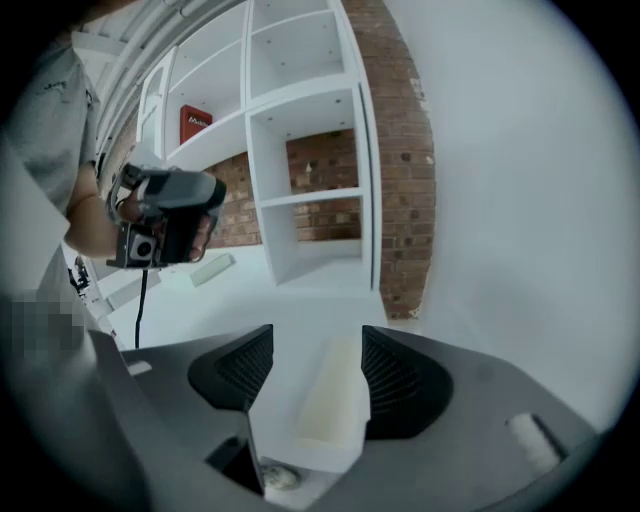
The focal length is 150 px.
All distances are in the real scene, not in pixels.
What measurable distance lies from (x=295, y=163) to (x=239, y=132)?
267 mm

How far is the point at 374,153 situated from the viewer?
27.8 cm

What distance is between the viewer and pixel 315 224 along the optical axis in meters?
0.673

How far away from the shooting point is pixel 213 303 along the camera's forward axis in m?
0.395

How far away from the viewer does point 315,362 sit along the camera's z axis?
0.718ft

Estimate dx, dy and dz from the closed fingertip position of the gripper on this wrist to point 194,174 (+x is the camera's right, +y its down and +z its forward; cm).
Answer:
(-9.4, -11.7, -1.3)

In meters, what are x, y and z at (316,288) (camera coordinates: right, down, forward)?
(-0.009, 0.099, 0.417)

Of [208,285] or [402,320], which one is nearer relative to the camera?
[208,285]

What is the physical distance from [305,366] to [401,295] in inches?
26.53

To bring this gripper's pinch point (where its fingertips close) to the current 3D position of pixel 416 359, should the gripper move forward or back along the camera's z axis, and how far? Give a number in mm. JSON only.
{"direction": "back", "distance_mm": 58}

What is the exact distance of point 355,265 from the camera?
519 millimetres

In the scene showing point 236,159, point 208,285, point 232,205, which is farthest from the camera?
point 232,205

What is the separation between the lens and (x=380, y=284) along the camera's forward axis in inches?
28.30

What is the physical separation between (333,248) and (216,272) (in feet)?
1.770

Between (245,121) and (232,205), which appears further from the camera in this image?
(232,205)

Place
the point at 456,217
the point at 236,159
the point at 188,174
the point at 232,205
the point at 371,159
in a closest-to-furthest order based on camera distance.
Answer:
the point at 188,174 → the point at 371,159 → the point at 456,217 → the point at 236,159 → the point at 232,205

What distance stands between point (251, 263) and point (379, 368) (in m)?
0.713

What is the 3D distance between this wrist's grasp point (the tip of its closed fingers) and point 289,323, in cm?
23.5

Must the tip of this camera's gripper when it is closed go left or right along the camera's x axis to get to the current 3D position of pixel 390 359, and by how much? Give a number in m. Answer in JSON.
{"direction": "right", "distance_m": 0.043}

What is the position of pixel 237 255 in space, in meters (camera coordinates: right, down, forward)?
(-0.420, 0.011, 0.720)

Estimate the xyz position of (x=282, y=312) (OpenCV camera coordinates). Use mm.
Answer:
(-89, 143, 346)

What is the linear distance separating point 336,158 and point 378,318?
1.939 ft

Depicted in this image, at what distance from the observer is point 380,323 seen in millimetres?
278

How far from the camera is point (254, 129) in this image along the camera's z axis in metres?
0.315

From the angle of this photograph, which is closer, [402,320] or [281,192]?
[281,192]

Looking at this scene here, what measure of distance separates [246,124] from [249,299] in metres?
0.482

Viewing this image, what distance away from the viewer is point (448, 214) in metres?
0.457
